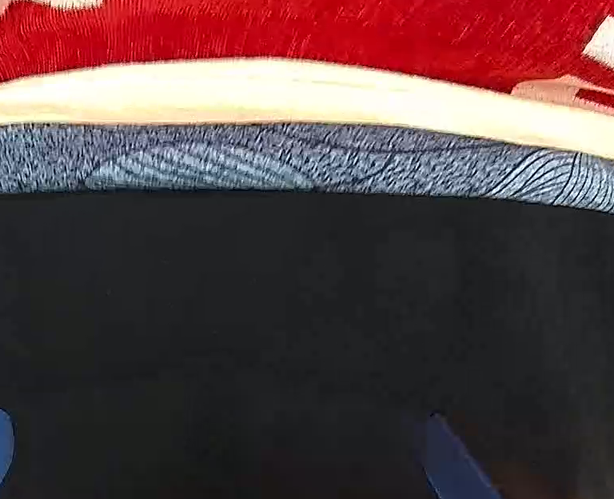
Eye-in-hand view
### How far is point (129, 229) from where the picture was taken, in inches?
7.3 inches

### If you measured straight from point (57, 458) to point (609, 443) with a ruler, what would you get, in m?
0.233 meters

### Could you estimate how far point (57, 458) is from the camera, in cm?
15.3 centimeters

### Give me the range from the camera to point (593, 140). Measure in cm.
21.8 centimeters

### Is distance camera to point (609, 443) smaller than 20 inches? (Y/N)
Y

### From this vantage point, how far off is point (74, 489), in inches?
5.9 inches

